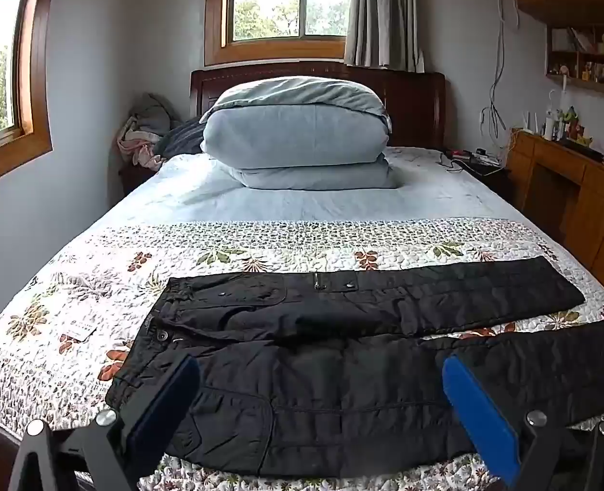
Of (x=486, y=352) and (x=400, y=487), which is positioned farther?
(x=486, y=352)

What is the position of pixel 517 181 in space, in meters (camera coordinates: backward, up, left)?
(-1.920, 0.578, -1.734)

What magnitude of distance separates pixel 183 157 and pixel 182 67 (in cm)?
105.9

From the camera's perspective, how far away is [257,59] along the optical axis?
1829 millimetres

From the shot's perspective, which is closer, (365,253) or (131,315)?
(131,315)

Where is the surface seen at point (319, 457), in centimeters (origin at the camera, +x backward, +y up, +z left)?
(-27.7, -24.2, -1.6)

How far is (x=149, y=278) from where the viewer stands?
2.063 feet

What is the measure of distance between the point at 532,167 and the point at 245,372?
2.407 m

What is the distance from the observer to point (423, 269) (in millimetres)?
623

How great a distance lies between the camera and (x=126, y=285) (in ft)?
1.952

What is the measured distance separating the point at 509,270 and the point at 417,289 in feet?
0.887

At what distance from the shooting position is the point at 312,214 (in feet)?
3.114

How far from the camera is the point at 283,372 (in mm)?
378

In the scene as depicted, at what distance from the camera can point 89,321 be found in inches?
18.56

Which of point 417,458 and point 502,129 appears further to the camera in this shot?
point 502,129

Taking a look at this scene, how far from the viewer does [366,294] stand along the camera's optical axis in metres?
0.556

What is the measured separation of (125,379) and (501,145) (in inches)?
107.84

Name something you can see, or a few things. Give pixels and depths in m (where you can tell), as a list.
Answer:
- desk [575,176]
- floral quilt [272,258]: 0.720 m
